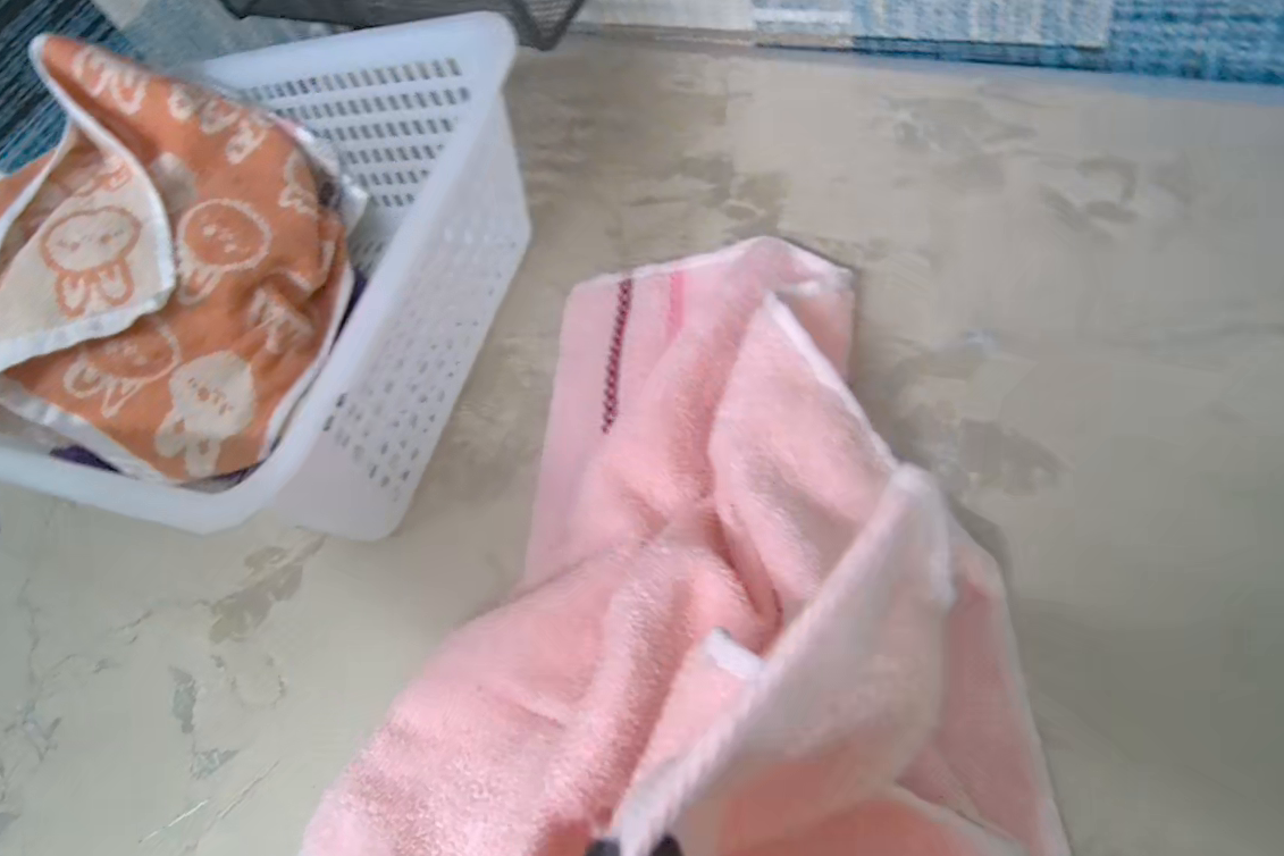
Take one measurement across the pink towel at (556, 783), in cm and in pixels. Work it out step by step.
Real size ≈ 26.6 cm
Endpoints: (306, 846), (1016, 668)
Size in pixels = √((1016 - 306)² + (846 - 668)²) = 732 px
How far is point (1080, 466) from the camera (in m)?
0.278
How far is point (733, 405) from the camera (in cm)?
29.1
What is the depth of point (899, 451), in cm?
30.7
